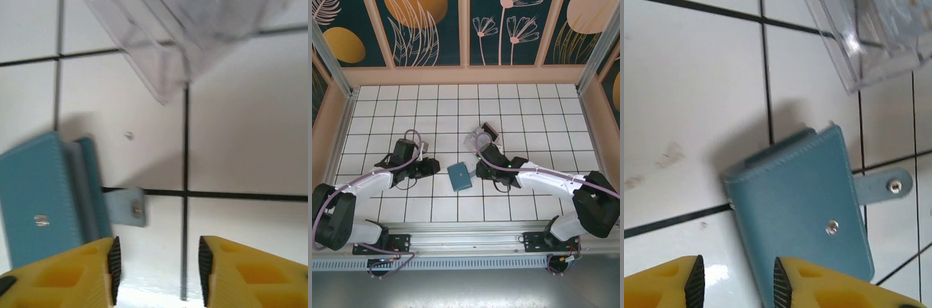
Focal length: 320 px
Q: I need the distance from the fingertips to the card holder at x=807, y=209. Measure in inches. Round it.
A: 3 inches
